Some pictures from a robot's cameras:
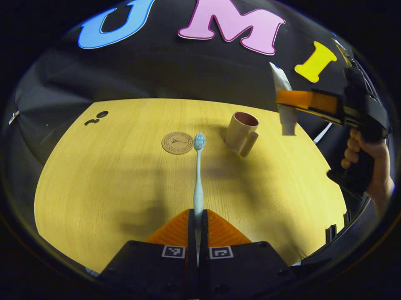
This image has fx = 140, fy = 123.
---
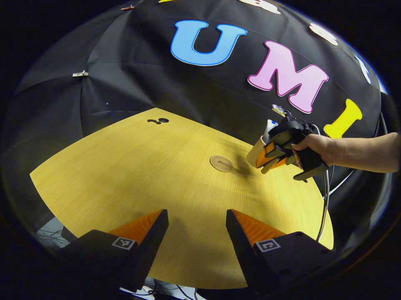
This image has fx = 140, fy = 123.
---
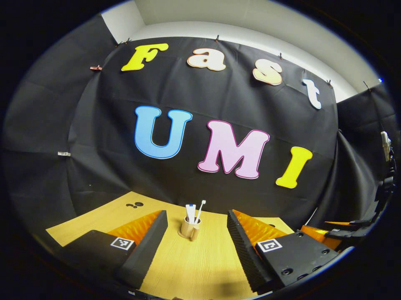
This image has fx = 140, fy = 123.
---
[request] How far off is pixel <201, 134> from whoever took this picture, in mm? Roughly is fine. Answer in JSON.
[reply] {"result_mm": 710}
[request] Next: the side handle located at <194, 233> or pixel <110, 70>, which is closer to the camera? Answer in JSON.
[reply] {"result": "side handle located at <194, 233>"}
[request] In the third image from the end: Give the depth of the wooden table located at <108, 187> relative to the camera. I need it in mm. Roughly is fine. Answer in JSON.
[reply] {"result_mm": 232}
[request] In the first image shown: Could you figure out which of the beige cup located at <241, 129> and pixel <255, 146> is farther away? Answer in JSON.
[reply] {"result": "pixel <255, 146>"}
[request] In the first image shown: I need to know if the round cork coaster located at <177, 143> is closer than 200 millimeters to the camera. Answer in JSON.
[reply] {"result": false}
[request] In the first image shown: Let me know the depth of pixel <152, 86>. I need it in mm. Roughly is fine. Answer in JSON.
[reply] {"result_mm": 465}
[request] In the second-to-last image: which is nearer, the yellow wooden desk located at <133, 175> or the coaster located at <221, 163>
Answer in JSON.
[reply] {"result": "yellow wooden desk"}
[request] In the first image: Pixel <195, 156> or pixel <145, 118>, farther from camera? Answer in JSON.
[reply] {"result": "pixel <145, 118>"}
